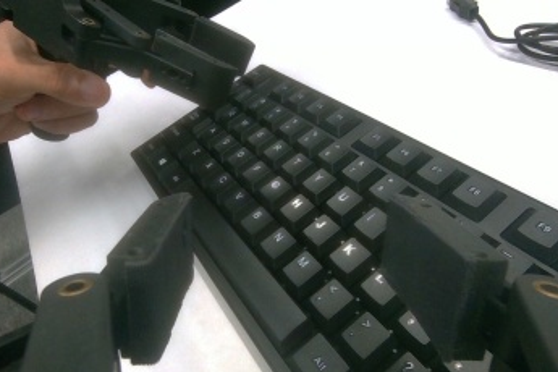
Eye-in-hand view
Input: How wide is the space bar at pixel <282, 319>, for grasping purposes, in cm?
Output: around 1.6cm
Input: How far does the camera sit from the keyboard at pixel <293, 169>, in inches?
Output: around 7.7in
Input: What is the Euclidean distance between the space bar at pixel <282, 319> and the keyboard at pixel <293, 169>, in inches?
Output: around 3.3in
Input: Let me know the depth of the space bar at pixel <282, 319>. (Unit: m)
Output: around 0.144m
